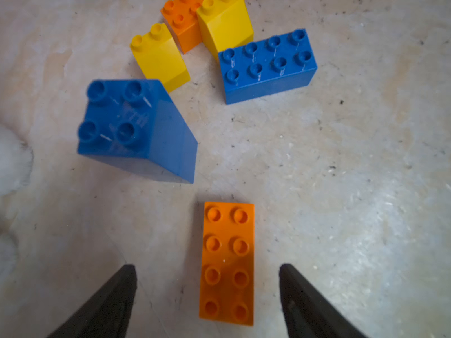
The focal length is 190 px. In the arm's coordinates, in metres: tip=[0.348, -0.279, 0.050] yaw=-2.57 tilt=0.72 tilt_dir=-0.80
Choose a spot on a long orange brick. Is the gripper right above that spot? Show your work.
Long orange brick: at (227, 263)
Spot straight below the gripper: (211, 263)
Error right in the image ≈ 0.009 m
Error up in the image ≈ 0.000 m
Image right, in the arm's axes = (cos(yaw), sin(yaw)) = (cos(-2.57), sin(-2.57)) = (-0.841, -0.541)
Image up, in the arm's axes = (-sin(yaw), cos(yaw)) = (0.541, -0.841)
Move = error right × image right + error up × image up = 0.009 × (-0.841, -0.541) + 0.000 × (0.541, -0.841) = (-0.008, -0.005) m
Goal = tip + move = (0.348, -0.279) + (-0.008, -0.005) = (0.340, -0.284) m
Length of the move = √((-0.008)² + (-0.005)²) = 0.009 m
Lined up (within 0.02 m)? 0.009 < 0.02, so yes
